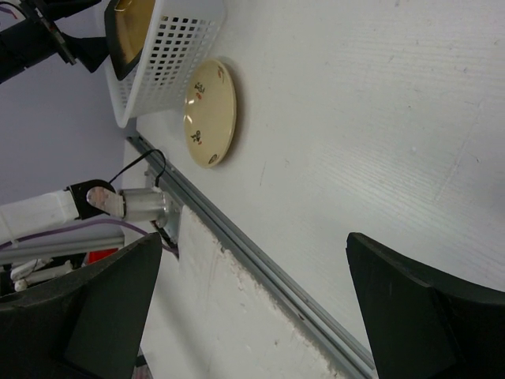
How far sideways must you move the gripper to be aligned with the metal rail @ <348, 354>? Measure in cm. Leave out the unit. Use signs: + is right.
+8.5
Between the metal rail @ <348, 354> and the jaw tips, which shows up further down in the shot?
The metal rail @ <348, 354>.
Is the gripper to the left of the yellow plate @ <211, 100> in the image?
No.
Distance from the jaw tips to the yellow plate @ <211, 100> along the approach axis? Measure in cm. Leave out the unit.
31.7
